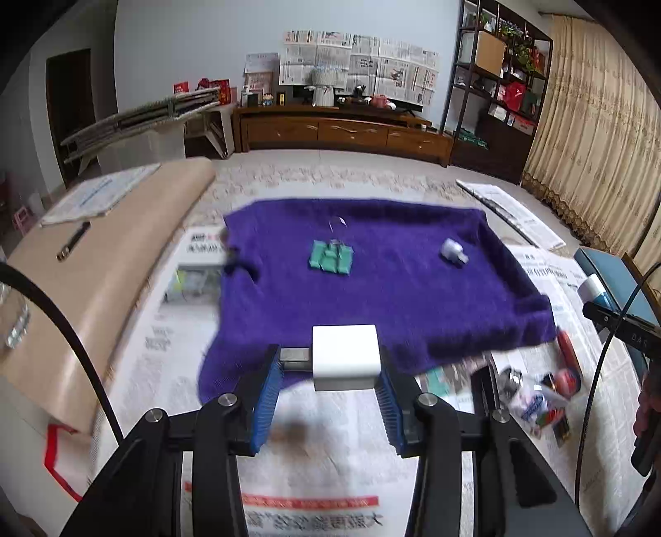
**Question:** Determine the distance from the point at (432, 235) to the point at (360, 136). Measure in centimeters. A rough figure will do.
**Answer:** about 183 cm

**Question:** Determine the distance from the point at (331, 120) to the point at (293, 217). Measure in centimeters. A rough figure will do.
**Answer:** about 182 cm

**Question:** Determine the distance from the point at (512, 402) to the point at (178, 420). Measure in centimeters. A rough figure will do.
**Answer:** about 23 cm

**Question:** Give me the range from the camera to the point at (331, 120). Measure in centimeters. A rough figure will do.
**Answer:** about 167 cm

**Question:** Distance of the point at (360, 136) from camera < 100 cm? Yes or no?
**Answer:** no

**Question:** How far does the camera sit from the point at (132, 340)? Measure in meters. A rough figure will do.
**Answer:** about 0.19 m

